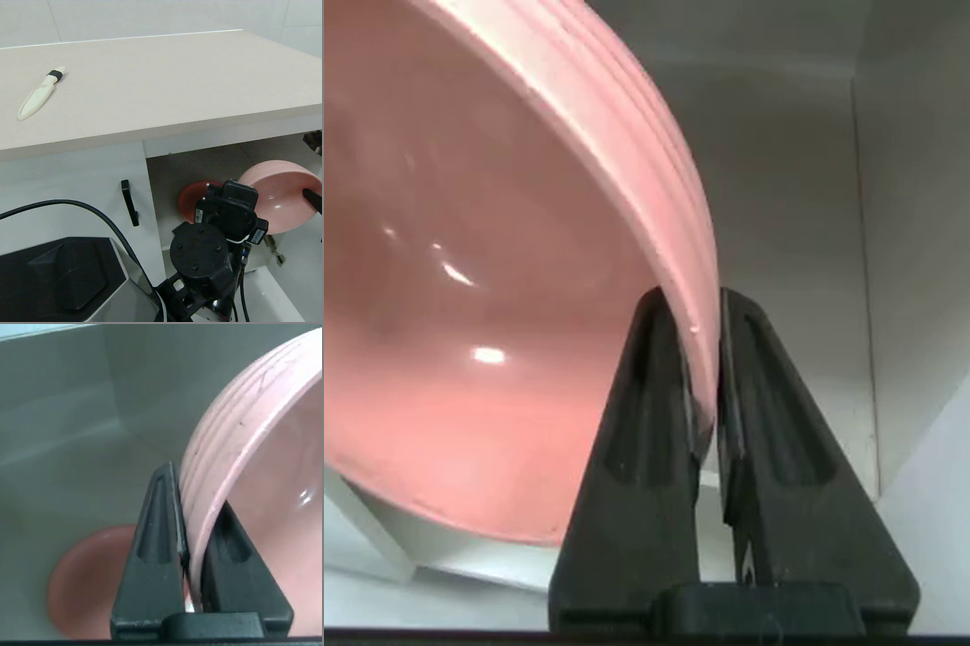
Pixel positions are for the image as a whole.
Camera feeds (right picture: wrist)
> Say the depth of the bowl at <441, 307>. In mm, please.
About 165 mm.
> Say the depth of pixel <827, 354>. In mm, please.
About 424 mm.
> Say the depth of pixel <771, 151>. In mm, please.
About 604 mm.
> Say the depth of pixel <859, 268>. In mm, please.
About 488 mm.
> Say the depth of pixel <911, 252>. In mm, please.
About 352 mm.
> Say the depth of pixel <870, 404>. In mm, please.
About 395 mm.
